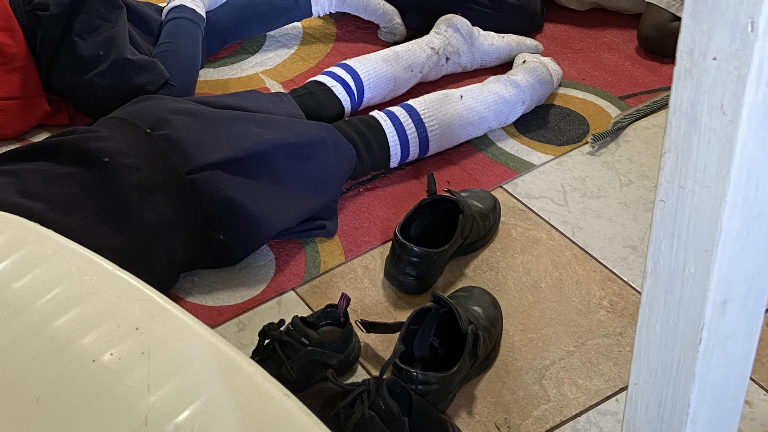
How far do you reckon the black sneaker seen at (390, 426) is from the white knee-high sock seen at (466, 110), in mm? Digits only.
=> 509
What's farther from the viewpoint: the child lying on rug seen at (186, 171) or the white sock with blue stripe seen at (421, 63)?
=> white sock with blue stripe
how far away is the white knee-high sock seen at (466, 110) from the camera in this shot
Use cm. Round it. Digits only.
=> 175
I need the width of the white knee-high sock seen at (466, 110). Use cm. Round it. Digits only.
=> 6
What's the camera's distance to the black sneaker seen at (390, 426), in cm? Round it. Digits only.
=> 134
